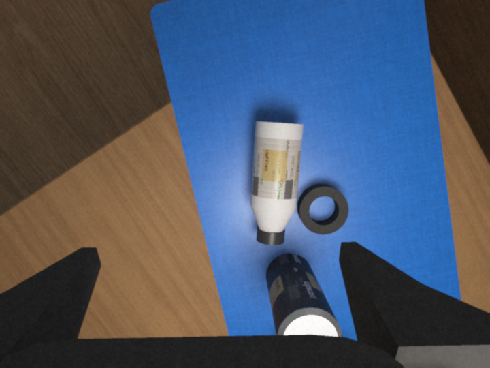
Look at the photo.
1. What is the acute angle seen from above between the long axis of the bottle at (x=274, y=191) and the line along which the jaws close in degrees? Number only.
85
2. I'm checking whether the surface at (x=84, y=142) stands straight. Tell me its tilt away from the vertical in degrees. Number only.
90
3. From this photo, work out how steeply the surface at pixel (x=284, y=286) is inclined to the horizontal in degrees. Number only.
90
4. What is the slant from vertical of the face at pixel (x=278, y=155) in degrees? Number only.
88
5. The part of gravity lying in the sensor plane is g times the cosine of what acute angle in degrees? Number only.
80
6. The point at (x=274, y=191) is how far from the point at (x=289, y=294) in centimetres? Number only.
9.8
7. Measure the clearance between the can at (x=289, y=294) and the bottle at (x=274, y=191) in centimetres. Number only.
2.2
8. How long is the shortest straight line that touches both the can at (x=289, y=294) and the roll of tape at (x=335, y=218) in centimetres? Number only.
3.3
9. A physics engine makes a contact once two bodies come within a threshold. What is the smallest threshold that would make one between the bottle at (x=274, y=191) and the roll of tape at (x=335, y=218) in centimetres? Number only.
0.6
